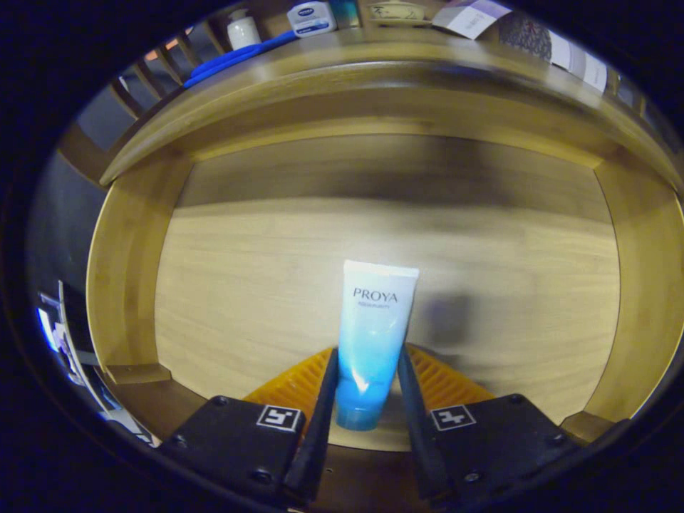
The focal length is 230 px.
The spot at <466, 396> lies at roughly 7.1 cm from the camera.
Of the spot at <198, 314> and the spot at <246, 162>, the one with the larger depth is the spot at <246, 162>.
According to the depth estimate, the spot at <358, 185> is 19.1 cm from the camera.
